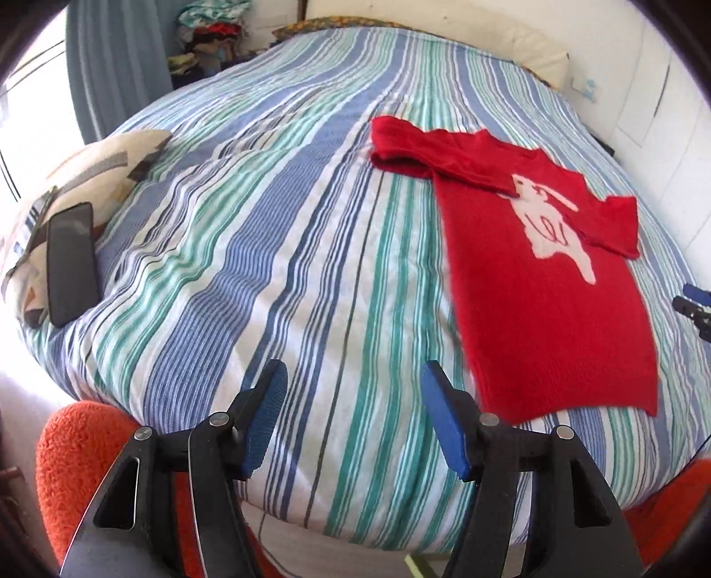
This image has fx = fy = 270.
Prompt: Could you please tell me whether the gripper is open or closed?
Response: It is open.

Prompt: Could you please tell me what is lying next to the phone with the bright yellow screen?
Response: The phone's screen is actually dark rather than bright yellow, and it is beside a pale cushion.

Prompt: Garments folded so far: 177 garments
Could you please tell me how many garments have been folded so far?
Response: So far, 177 garments have been folded.

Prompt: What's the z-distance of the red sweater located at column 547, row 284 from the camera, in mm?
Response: 235 mm

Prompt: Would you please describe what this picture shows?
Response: A two-fingered black gripper is held over a bed with striped bedding, on which a red long-sleeved garment with a pale design is spread out.

